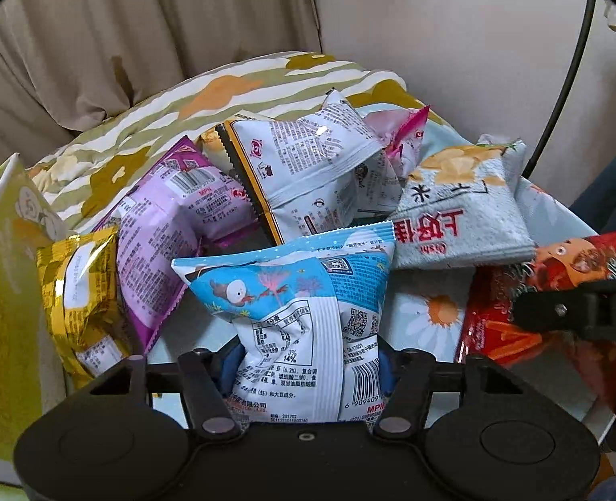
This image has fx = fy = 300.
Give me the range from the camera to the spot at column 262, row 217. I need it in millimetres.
187
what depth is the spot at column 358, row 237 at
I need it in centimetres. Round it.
14
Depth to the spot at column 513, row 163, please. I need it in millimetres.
151
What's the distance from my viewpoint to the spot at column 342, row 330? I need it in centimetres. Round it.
11
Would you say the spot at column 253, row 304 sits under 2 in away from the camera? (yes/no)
No
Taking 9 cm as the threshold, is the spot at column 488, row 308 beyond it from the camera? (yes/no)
Yes
